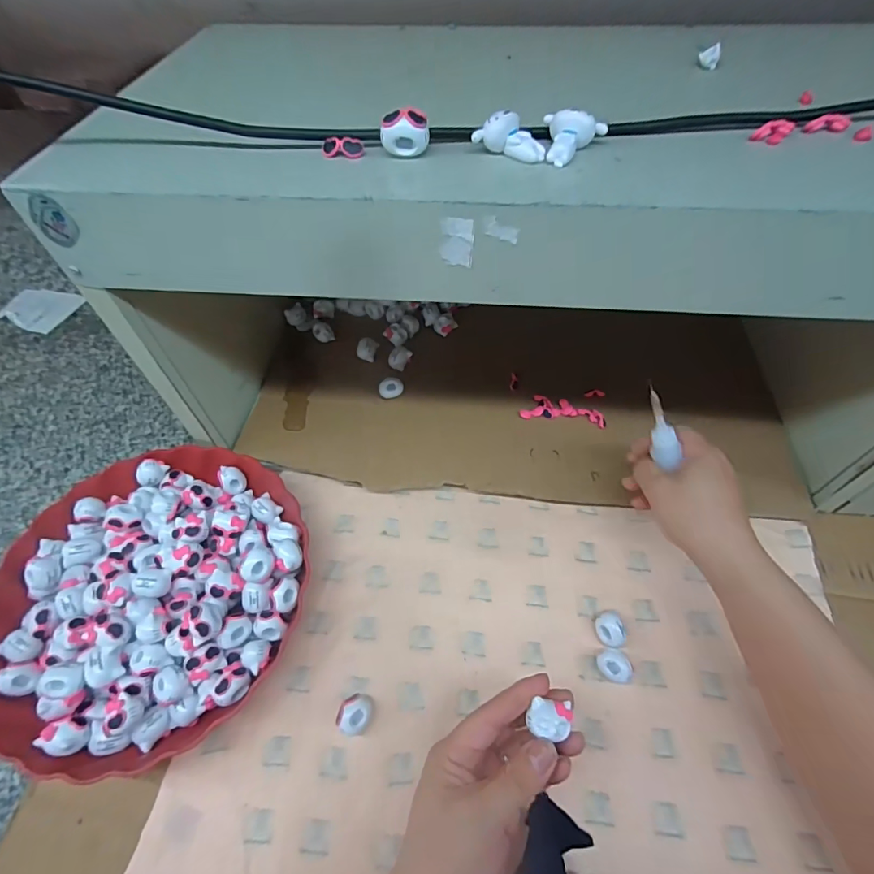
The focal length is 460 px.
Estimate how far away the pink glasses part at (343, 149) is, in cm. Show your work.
Edge pixels: (321, 147), (364, 148)
Physical size ~ 2.4 cm
Apparent size = sqrt((364 - 321)**2 + (148 - 147)**2) = 43 px
Depth = focal length * physical size / apparent size = 460 * 2.4 / 43 = 25.7 cm
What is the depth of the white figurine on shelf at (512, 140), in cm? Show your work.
Edge pixels: (471, 134), (545, 157)
Physical size ~ 4.1 cm
Apparent size = sqrt((545 - 471)**2 + (157 - 134)**2) = 77 px
Depth = focal length * physical size / apparent size = 460 * 4.1 / 77 = 24.5 cm
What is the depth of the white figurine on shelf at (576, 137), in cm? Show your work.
Edge pixels: (549, 131), (607, 131)
Physical size ~ 3.1 cm
Apparent size = 607 - 549 = 58 px
Depth = focal length * physical size / apparent size = 460 * 3.1 / 58 = 24.6 cm
